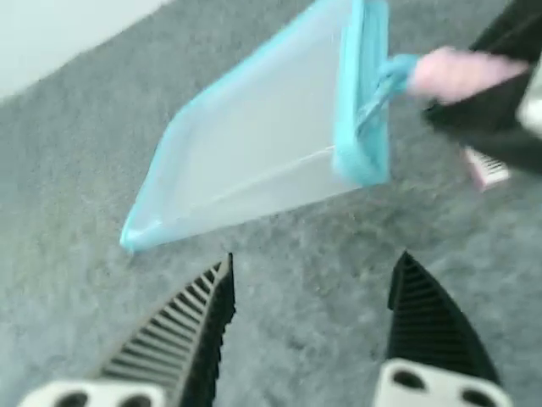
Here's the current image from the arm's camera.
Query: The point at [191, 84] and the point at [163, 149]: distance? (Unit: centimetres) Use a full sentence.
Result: The segment joining the point at [191, 84] and the point at [163, 149] has a length of 6.8 cm.
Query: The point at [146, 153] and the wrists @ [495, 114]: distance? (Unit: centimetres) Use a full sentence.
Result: The segment joining the point at [146, 153] and the wrists @ [495, 114] has a length of 26.7 cm.
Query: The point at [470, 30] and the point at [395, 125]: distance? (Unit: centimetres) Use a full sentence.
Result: The segment joining the point at [470, 30] and the point at [395, 125] has a length of 8.6 cm.
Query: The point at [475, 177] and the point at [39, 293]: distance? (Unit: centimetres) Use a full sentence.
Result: The segment joining the point at [475, 177] and the point at [39, 293] has a length of 33.6 cm.
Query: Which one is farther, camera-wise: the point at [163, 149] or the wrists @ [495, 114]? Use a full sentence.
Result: Of the point at [163, 149] and the wrists @ [495, 114], the one sitting further away is the point at [163, 149].
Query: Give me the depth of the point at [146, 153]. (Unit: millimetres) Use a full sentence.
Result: Looking through the camera, the point at [146, 153] is about 320 mm away.
